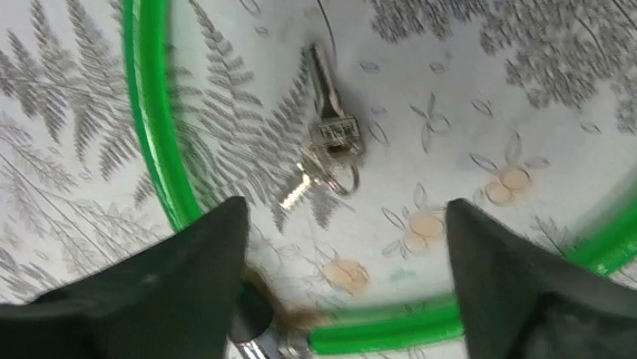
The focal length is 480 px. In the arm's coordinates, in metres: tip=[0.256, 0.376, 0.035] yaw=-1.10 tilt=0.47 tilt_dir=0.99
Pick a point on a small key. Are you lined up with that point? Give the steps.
Small key: at (333, 131)
Where the gripper would land: (366, 166)
Error right in the picture ≈ -0.011 m
Error up in the picture ≈ 0.013 m
Picture right, in the arm's axes = (cos(yaw), sin(yaw)) = (cos(-1.10), sin(-1.10)) = (0.454, -0.891)
Picture up, in the arm's axes = (-sin(yaw), cos(yaw)) = (0.891, 0.454)
Move = error right × picture right + error up × picture up = -0.011 × (0.454, -0.891) + 0.013 × (0.891, 0.454) = (0.007, 0.016) m
New position = tip + move = (0.256, 0.376) + (0.007, 0.016) = (0.263, 0.392) m
Distance to move = √(0.007² + 0.016²) = 0.017 m
Lined up (within 0.02 m)? 0.017 < 0.02, so yes
